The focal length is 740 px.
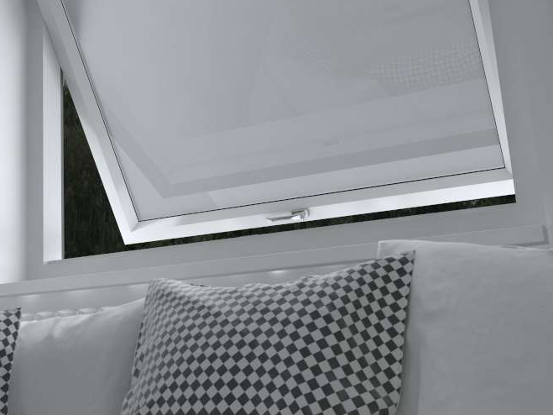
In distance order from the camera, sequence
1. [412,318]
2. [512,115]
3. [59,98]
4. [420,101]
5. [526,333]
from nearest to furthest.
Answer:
[526,333] → [412,318] → [512,115] → [420,101] → [59,98]

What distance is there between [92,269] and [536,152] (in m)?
1.19

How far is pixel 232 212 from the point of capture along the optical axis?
2.30 m

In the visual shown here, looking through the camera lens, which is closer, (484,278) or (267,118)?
(484,278)

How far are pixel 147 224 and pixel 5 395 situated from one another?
3.95 feet

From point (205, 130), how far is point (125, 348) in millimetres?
1027

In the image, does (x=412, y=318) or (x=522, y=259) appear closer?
(x=522, y=259)

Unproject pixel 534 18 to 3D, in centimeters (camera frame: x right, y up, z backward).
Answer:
(50, 37, -147)

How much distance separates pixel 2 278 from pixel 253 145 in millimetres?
812

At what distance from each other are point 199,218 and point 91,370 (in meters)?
1.08

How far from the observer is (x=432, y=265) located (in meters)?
1.12

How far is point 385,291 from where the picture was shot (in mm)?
1144

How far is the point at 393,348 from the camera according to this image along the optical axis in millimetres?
1097

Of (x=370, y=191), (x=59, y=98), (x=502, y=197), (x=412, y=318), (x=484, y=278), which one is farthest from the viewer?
(x=502, y=197)

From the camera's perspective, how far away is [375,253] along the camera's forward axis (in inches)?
58.0

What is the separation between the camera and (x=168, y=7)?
2115 millimetres

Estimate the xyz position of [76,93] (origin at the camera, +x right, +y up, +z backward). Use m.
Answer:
(-0.63, 0.36, -2.30)

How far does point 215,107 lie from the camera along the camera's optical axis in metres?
2.19

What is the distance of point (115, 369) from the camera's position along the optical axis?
130 cm

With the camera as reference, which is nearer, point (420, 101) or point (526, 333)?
point (526, 333)

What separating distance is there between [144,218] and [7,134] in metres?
0.54

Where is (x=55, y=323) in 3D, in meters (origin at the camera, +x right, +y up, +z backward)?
(-0.42, -0.22, -1.39)

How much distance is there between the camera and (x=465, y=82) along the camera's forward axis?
6.29ft
